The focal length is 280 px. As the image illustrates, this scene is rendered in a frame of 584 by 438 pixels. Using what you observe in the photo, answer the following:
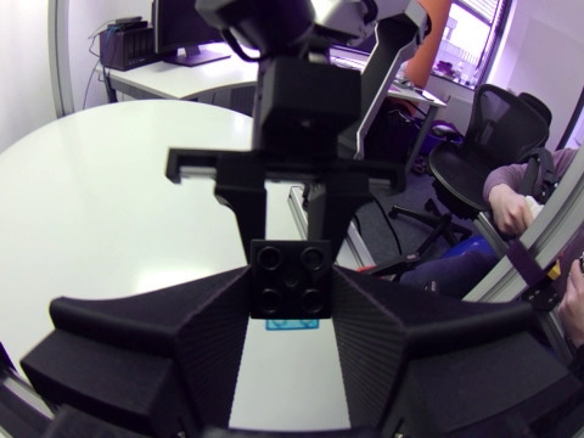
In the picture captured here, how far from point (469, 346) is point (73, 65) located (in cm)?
186.6

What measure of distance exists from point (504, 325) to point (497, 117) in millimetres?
1685

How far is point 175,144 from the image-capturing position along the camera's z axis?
60.4 centimetres

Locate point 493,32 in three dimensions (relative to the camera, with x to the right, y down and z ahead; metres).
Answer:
(2.486, -2.194, 2.090)

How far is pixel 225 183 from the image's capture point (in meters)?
0.152

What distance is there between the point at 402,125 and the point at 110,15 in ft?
6.678

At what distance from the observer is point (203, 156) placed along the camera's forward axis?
0.164 metres

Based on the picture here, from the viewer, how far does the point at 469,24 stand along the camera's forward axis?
81.94 inches

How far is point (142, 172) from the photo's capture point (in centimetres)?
51.4

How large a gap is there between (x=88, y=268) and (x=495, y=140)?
176.5cm

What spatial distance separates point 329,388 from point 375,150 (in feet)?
5.122

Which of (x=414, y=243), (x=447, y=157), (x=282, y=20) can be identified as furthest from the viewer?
(x=414, y=243)

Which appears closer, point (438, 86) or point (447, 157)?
point (447, 157)

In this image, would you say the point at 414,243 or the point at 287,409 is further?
the point at 414,243

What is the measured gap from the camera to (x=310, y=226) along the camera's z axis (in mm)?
194

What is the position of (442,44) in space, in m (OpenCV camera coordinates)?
(1.655, -1.853, 2.230)

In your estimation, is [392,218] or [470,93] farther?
[470,93]

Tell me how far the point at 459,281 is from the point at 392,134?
120.0 centimetres

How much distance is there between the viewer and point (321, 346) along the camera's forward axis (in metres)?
0.340

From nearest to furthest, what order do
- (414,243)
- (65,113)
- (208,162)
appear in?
(208,162) < (65,113) < (414,243)

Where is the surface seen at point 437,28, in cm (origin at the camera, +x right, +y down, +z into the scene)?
(108.5, -136.9, 146.3)

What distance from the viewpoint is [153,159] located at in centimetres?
54.9

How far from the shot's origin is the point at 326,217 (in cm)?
16.3
